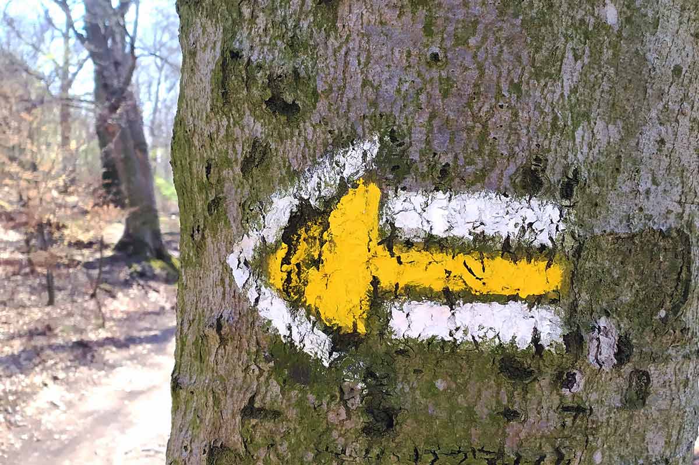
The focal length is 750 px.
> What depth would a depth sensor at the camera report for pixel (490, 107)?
39.1 centimeters.
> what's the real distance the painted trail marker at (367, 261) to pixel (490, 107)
10.5 centimeters.
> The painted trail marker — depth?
40.9 centimeters.
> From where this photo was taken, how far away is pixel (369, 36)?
39.9 centimeters.
